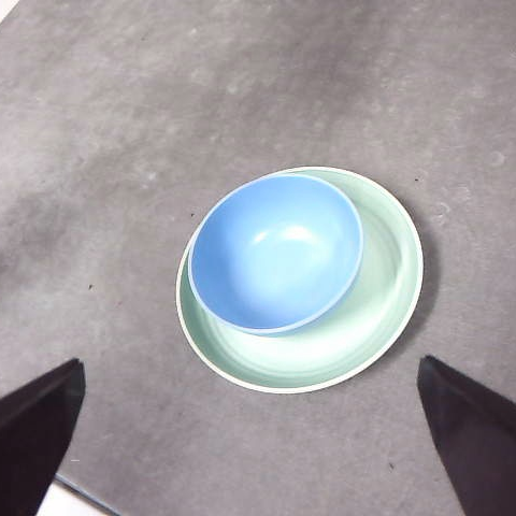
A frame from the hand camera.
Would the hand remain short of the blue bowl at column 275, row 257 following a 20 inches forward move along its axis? no
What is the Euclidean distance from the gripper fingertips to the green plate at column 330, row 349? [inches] 10.1 inches
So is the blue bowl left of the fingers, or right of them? right
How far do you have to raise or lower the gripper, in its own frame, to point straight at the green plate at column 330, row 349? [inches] down 5.0 inches
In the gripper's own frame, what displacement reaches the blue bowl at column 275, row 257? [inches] right 0.8 inches, down 3.2 inches, forward 11.4 inches
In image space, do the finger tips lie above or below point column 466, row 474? above
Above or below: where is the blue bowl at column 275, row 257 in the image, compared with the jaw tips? above
